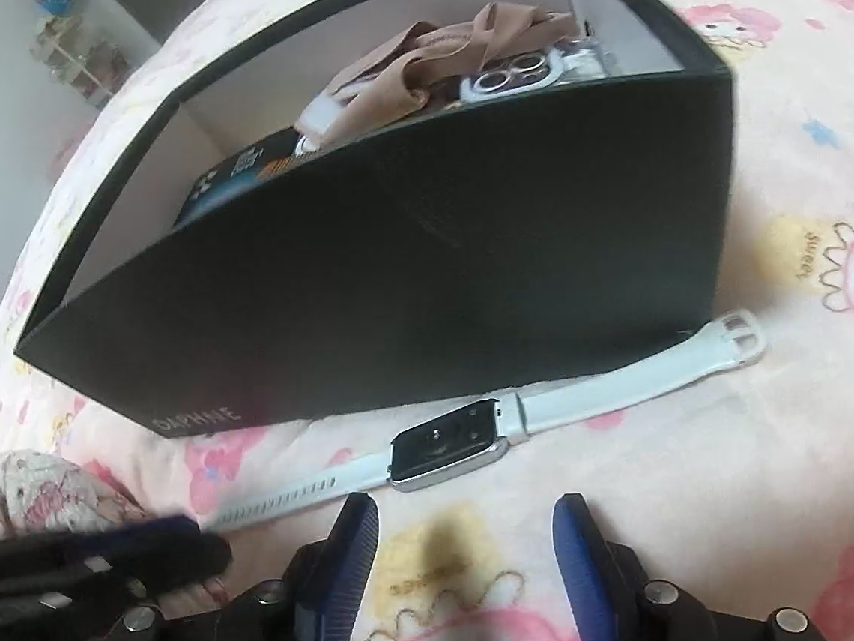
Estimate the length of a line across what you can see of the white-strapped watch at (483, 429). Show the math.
Physical span ≈ 2.1 cm
Edge pixels: (473, 401), (495, 459)
Span in pixels = √((495 − 473)² + (459 − 401)²) = 62 px
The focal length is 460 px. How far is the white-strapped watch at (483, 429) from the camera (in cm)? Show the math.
Distance from the camera = focal length × physical span / span in pixels = 460 × 2.1 / 62 = 15.6 cm
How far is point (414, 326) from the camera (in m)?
0.140
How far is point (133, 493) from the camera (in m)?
0.229
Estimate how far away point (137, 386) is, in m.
0.178
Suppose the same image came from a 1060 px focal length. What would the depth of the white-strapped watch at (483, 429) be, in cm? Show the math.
Distance from the camera = focal length × physical span / span in pixels = 1060 × 2.1 / 62 = 35.9 cm
